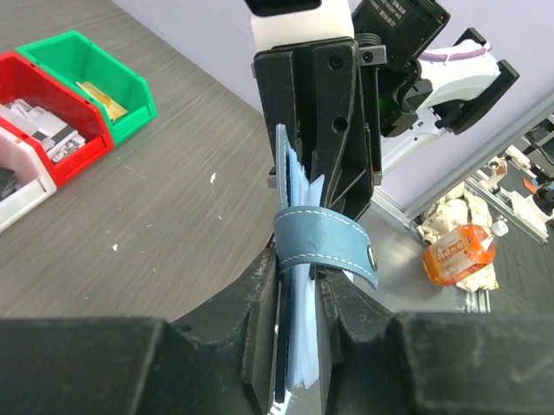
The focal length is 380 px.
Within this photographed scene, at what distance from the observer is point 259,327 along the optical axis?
0.081m

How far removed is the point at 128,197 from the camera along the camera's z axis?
60.3 cm

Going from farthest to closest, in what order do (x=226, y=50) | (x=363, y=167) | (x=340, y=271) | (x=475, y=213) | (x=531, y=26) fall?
(x=475, y=213), (x=226, y=50), (x=531, y=26), (x=363, y=167), (x=340, y=271)

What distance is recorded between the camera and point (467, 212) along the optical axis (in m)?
0.965

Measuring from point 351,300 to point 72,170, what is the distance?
0.553 m

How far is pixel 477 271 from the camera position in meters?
0.820

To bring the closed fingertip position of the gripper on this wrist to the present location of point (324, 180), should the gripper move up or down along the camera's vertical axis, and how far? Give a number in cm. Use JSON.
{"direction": "up", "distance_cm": 3.3}

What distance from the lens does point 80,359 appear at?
33 mm

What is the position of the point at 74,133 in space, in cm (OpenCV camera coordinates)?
(-30.9, -11.3, 58.8)

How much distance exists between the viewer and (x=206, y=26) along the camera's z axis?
86.7 centimetres

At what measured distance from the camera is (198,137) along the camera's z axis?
763 millimetres

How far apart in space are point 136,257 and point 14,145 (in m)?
0.205

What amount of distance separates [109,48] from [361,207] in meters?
0.747

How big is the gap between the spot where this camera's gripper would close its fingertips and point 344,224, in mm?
26

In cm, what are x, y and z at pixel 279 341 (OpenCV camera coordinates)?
(0.1, 4.5, 12.7)

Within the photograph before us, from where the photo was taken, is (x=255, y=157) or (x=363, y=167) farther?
(x=255, y=157)

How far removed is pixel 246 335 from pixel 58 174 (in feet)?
1.791

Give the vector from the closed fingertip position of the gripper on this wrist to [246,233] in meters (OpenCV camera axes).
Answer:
(-0.061, 0.027, 0.531)

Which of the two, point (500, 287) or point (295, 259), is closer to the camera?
point (295, 259)

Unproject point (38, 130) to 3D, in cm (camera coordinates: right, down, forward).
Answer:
(-34.4, -11.1, 56.0)

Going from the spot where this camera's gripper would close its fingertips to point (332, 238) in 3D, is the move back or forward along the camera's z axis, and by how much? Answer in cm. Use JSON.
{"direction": "back", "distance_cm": 1.9}

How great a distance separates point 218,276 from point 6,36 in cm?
55.3

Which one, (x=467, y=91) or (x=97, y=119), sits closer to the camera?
(x=467, y=91)

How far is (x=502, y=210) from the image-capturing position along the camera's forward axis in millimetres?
1325

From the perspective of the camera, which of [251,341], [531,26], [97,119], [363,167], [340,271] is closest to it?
[251,341]

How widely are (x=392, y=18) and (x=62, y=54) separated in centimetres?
58.6

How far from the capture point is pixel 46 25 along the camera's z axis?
0.734m
